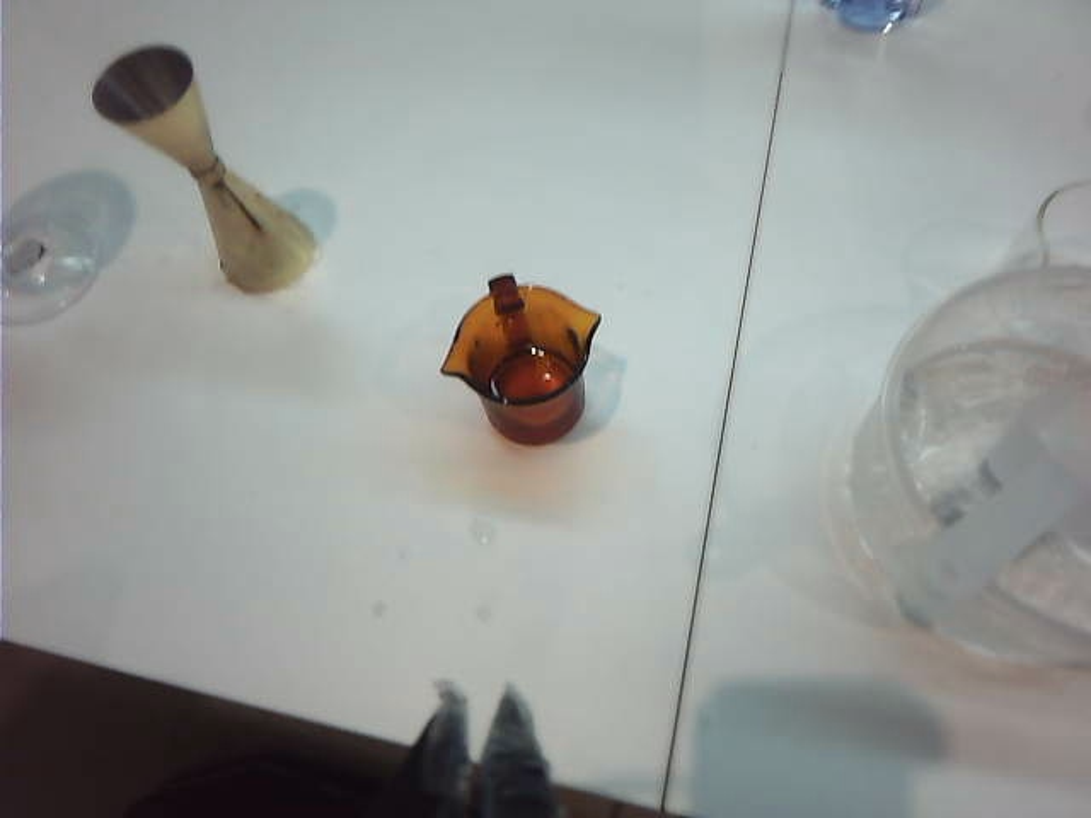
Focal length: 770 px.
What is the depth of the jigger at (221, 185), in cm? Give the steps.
Physical size ~ 12.9 cm
Edges: (121, 56), (294, 280)
Apparent size = sqrt((294 - 121)**2 + (280 - 56)**2) = 283 px
Distance from the camera = focal length * physical size / apparent size = 770 * 12.9 / 283 = 35.1 cm
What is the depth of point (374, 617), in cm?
34.8
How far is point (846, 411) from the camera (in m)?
0.372
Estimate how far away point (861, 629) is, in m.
0.331
